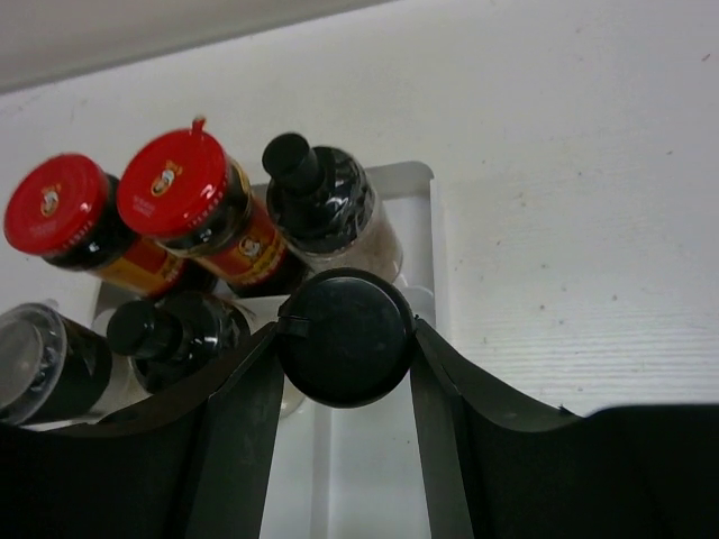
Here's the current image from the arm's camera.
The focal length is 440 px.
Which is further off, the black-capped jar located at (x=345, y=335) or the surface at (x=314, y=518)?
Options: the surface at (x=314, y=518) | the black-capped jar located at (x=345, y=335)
the surface at (x=314, y=518)

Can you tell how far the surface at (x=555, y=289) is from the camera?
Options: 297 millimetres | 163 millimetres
297 millimetres

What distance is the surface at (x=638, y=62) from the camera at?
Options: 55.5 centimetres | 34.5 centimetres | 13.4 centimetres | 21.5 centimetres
34.5 centimetres

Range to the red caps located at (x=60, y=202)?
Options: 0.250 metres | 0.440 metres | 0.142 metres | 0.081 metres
0.250 metres

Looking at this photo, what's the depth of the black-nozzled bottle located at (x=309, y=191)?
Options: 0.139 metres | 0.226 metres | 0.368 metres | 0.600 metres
0.226 metres

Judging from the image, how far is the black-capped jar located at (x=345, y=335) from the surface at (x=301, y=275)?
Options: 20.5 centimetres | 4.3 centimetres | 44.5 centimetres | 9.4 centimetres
20.5 centimetres

